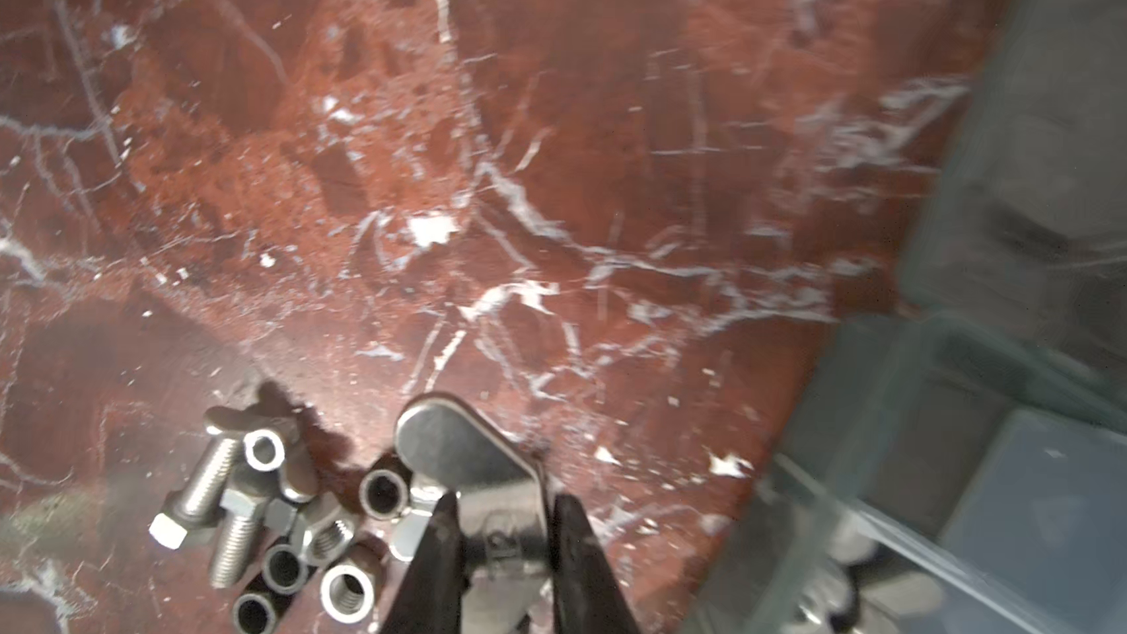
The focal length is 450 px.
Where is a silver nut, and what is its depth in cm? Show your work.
Location: (322, 533)
Edge pixels: (302, 509), (342, 553)
Apparent span = √((342 - 302)² + (553 - 509)²) = 59 px
Actual span ≈ 2.6 cm
Depth = focal length × actual span / apparent span = 450 × 2.6 / 59 = 19.8 cm
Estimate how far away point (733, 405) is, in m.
0.187
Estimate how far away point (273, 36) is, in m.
0.205
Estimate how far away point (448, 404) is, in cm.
8.7
